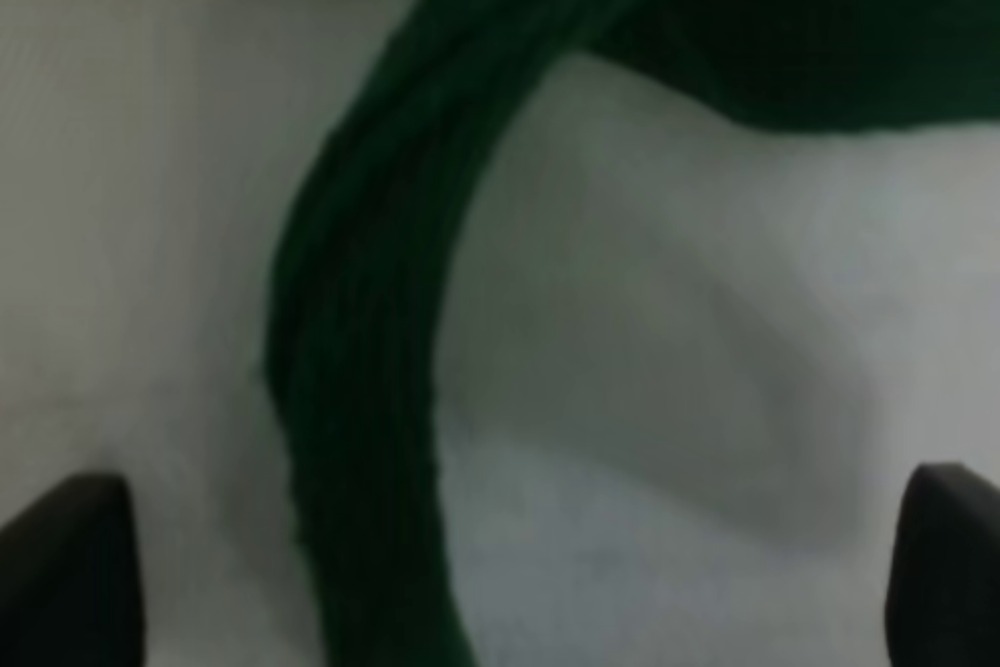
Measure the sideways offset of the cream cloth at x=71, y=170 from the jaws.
4.6 centimeters left
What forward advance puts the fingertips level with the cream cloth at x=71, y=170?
approximately 1.8 centimeters
